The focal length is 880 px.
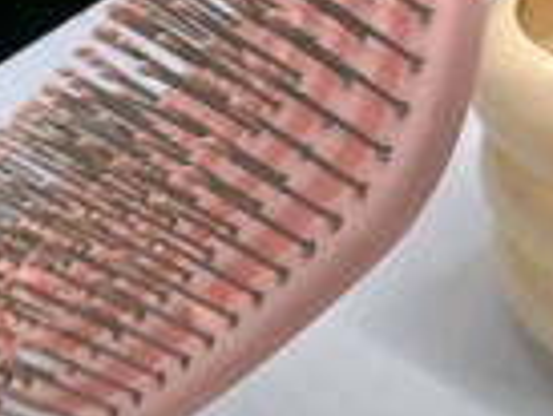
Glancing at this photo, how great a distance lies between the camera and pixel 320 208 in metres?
0.11

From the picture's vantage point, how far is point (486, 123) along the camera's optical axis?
235 millimetres

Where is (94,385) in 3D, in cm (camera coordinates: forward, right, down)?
(12.5, -2.6, 2.5)

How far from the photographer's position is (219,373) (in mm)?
115

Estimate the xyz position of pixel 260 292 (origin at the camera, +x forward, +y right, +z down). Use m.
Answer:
(0.112, -0.003, 0.010)

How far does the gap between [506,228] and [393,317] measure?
6.0 centimetres

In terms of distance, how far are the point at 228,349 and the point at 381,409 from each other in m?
0.17

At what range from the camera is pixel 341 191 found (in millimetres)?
109

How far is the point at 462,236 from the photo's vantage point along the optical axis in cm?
32.1

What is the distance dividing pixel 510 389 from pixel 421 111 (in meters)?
0.18

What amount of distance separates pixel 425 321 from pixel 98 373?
186 mm

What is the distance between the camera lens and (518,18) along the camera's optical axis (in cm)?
25.2

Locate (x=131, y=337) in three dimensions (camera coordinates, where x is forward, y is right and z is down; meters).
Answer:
(0.124, -0.021, 0.018)

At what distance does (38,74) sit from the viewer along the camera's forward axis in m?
0.49

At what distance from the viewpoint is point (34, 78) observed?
1.599 ft

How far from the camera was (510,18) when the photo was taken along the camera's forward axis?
0.23 metres
